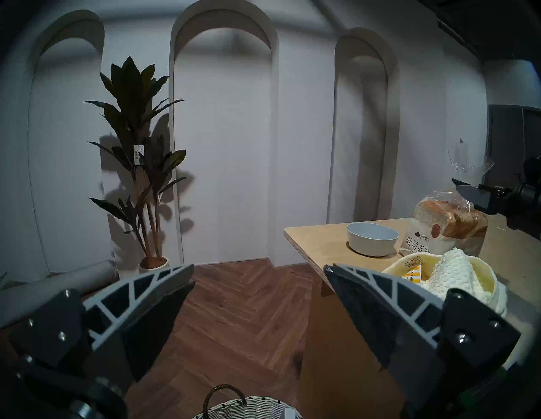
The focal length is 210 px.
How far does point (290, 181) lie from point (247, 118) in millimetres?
630

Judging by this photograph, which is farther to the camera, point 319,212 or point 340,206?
point 340,206

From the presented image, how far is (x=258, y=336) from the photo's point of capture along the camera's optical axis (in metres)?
1.091

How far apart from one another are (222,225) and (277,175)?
0.663m

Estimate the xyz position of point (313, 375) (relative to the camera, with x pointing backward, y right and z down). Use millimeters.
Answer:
(-607, 141, 542)

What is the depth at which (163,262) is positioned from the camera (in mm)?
1456

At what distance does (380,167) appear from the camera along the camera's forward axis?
2185 millimetres

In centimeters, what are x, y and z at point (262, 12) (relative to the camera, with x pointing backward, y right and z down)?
(-133.4, -5.3, -150.8)

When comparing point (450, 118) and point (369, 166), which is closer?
point (369, 166)

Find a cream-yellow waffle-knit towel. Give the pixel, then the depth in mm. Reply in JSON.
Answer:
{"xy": [458, 272], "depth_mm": 209}

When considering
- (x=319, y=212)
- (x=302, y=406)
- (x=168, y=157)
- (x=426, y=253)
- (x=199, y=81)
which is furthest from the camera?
(x=319, y=212)

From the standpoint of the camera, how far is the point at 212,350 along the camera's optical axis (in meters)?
0.983

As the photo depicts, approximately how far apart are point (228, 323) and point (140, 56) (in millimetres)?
1834

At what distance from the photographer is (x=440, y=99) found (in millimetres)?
2045

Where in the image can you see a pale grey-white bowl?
[372,238]

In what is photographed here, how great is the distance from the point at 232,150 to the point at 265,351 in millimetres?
1442

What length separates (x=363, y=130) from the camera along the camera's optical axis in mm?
2018

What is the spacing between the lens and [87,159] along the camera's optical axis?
4.482ft

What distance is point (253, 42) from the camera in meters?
1.538
